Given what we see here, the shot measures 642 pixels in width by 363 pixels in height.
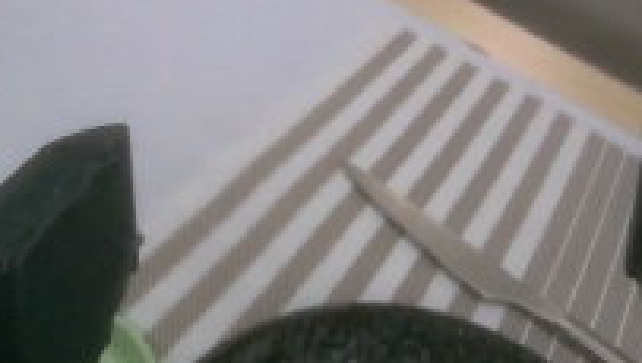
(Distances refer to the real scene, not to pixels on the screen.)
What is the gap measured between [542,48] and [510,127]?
0.417ft

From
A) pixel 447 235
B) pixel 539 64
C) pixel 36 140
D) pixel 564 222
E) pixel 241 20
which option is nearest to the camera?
pixel 36 140

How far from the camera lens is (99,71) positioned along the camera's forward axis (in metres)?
0.352

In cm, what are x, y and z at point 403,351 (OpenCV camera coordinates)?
(3.1, 6.4, 26.6)

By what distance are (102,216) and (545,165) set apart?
1.164 feet

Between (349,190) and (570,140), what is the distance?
160 millimetres

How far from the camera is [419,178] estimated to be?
359 mm

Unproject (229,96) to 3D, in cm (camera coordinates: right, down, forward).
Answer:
(-4.9, -4.6, 36.4)

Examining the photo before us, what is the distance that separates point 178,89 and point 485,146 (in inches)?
6.83

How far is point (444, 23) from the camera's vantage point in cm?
49.0

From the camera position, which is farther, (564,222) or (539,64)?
(539,64)

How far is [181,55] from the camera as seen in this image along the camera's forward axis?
0.376 m

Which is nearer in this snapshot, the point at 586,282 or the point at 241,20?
the point at 586,282

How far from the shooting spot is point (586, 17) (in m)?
2.082

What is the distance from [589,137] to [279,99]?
0.196 meters

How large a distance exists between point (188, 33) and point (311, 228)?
148 mm

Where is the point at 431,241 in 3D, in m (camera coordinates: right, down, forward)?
(0.052, 0.028, 0.331)

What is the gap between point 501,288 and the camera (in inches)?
12.68

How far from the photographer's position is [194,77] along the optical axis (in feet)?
1.203

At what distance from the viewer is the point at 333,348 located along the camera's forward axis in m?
0.259

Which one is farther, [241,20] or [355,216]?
[241,20]

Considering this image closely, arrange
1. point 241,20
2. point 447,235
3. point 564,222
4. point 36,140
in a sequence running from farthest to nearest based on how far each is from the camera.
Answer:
point 241,20, point 564,222, point 447,235, point 36,140

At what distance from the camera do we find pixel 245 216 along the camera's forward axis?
1.022 ft
